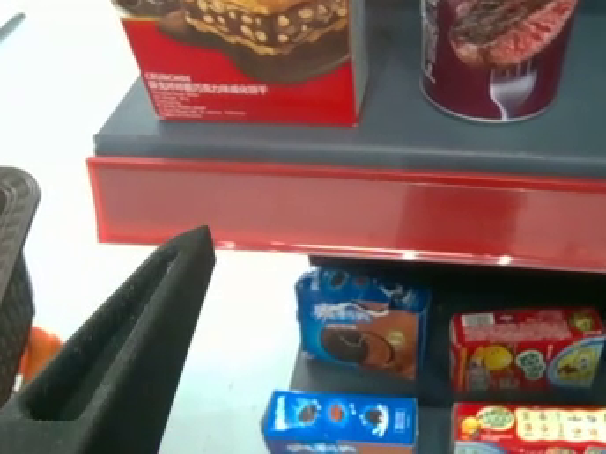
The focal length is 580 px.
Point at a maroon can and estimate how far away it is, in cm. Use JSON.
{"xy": [499, 4], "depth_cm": 21.7}
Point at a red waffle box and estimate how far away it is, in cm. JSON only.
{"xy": [243, 29], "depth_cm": 22.6}
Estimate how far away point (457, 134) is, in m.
0.25
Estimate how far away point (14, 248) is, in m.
0.29
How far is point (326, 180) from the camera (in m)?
0.24
